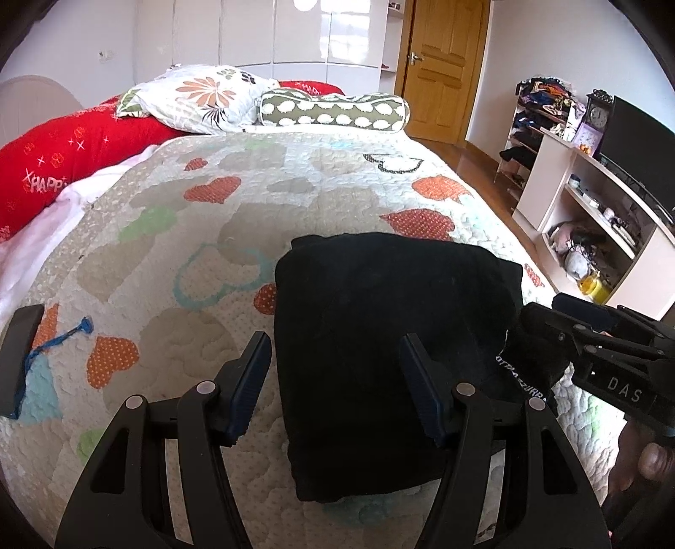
I wonder if the green bolster located at (x=333, y=110) is further away from the camera than the quilted bed located at (x=295, y=178). (yes/no)
Yes.
distance from camera to the floral pillow located at (x=203, y=97) in metres? No need to be exact. Leave out the unit.
0.52
what's the real distance the quilted bed located at (x=295, y=178) to the floral pillow located at (x=203, y=97)
I need it in metres. No need to be exact. Leave out the unit.
0.47
